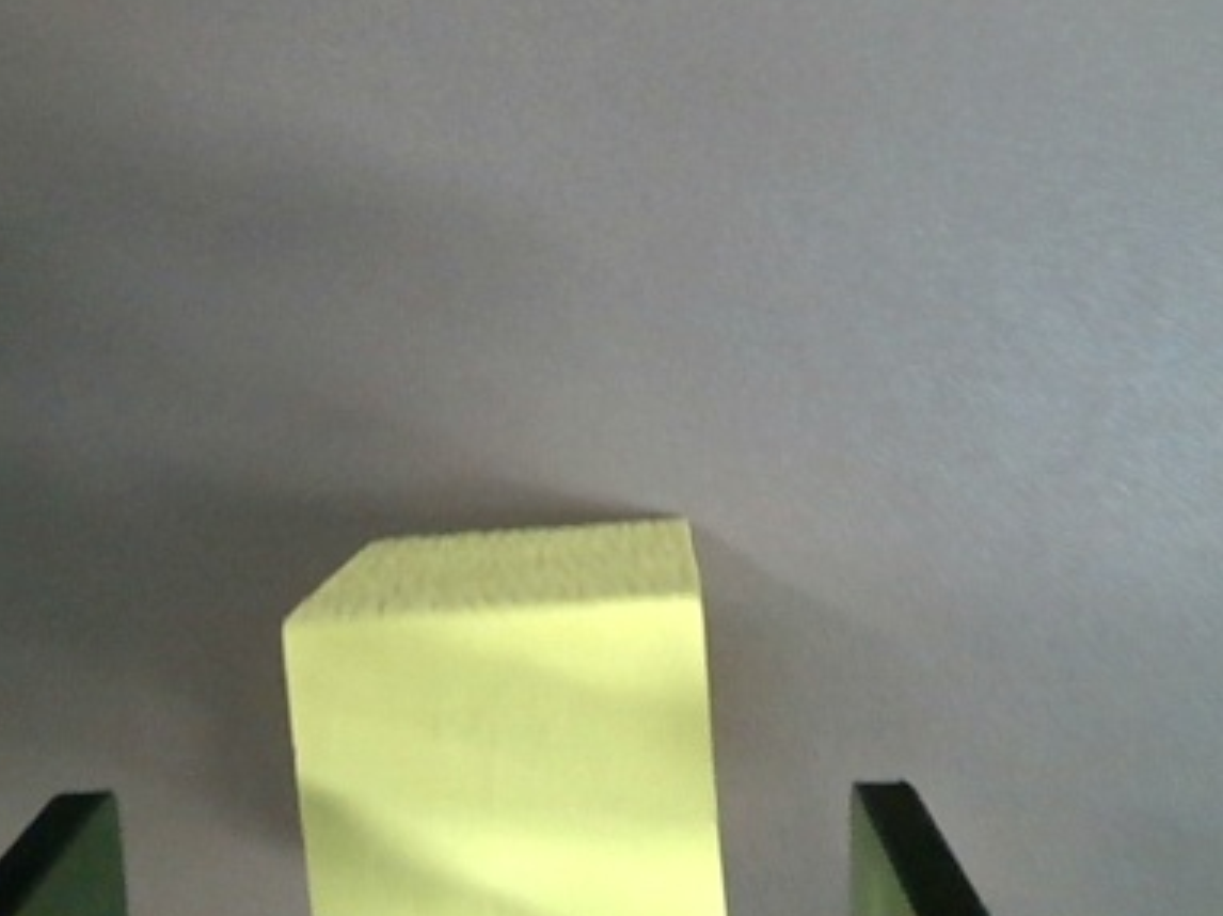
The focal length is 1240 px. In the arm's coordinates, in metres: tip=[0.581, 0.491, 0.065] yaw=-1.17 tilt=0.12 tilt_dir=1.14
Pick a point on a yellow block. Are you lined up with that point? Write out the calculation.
Yellow block: pixel (510, 783)
Going straight down, the gripper lands at: (497, 778)
Offset right in the image ≈ 0.002 m
Offset up in the image ≈ -0.001 m
Image right, in the arm's axes = (cos(yaw), sin(yaw)) = (cos(-1.17), sin(-1.17)) = (0.390, -0.921)
Image up, in the arm's axes = (-sin(yaw), cos(yaw)) = (0.921, 0.390)
Move = offset right × image right + offset up × image up = 0.002 × (0.390, -0.921) + (-0.001) × (0.921, 0.390) = (0.000, -0.002) m
Target = tip + move = (0.581, 0.491) + (0.000, -0.002) = (0.581, 0.489) m
Length of the move = √(0.000² + (-0.002)²) = 0.002 m
Lined up (within 0.02 m)? 0.002 < 0.02, so yes
